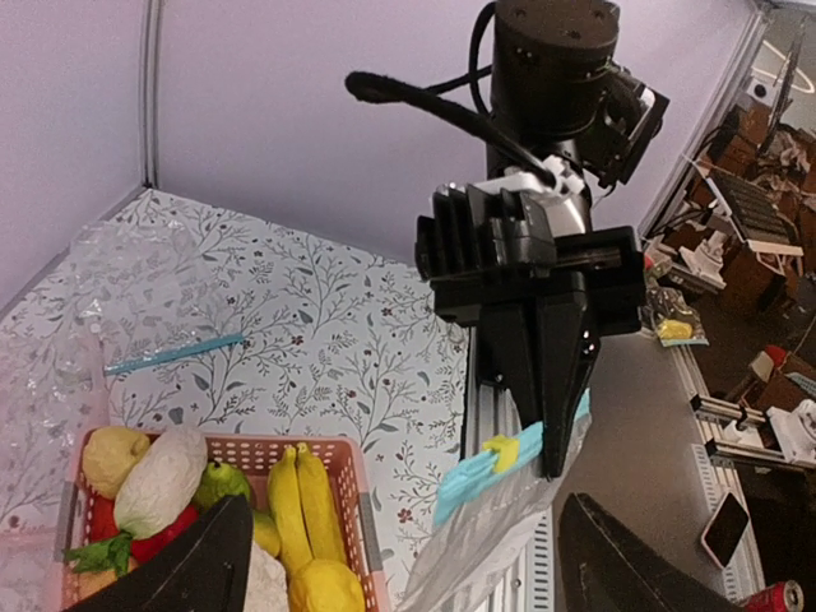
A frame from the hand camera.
which closer to hand, the yellow lemon-like fruit near 324,585 or the food near 115,449: The yellow lemon-like fruit.
the basket near 253,453 range from camera: 16.4 inches.
the basket near 253,453 side relative to gripper (left/right): Left.
